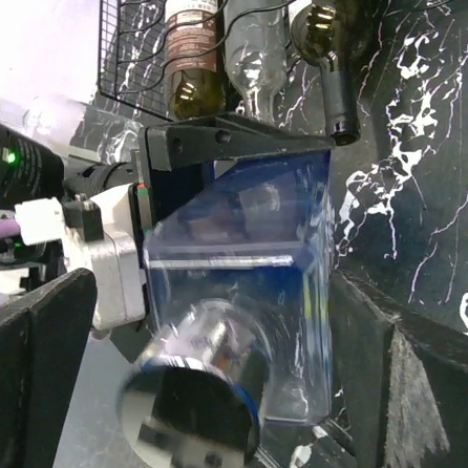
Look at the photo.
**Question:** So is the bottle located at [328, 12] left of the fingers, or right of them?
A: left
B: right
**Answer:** B

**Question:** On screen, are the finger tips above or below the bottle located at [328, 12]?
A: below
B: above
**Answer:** A

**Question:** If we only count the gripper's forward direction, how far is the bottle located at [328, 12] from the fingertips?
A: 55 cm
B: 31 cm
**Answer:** B

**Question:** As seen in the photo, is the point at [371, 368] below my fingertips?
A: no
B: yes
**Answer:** B

